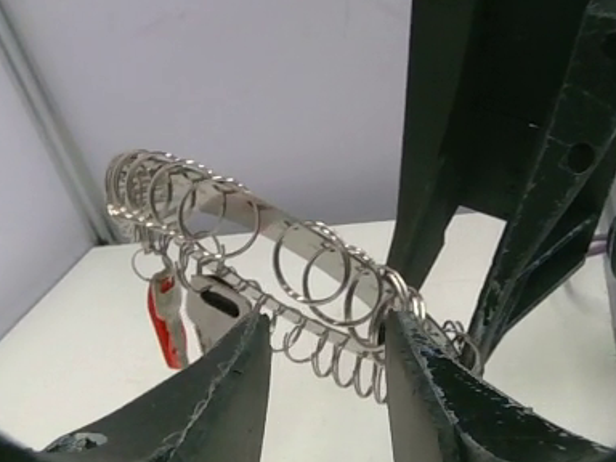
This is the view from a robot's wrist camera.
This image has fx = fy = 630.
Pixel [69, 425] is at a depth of 60.9 centimetres.
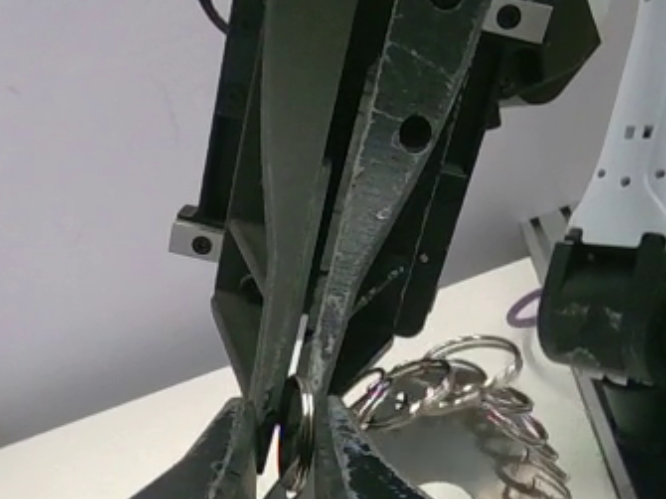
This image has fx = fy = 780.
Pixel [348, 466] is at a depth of 10.4 centimetres.
